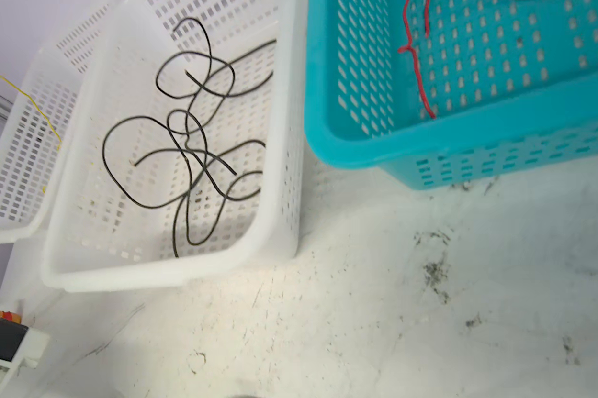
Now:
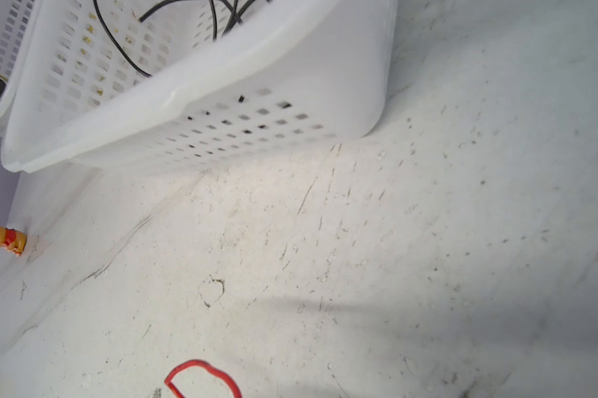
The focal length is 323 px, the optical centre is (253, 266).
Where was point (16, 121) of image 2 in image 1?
[51, 253]
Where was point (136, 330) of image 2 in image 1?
[137, 395]
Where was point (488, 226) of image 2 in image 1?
[353, 318]
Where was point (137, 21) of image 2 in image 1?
[133, 166]
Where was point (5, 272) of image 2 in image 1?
out of view
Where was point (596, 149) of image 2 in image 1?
[396, 280]
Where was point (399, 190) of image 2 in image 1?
[309, 295]
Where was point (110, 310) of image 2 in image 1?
[112, 380]
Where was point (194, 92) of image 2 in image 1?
[193, 275]
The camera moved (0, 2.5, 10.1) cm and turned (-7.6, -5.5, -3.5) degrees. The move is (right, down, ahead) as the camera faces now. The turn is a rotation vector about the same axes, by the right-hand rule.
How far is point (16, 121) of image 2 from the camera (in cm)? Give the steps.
Same point in image 1: (51, 253)
Lens distortion: small, but non-square pixels can throw off triangulation
Depth ≈ 22.2 cm
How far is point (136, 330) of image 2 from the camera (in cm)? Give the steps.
Same point in image 1: (137, 395)
Lens distortion: small, but non-square pixels can throw off triangulation
Depth ≈ 26.1 cm
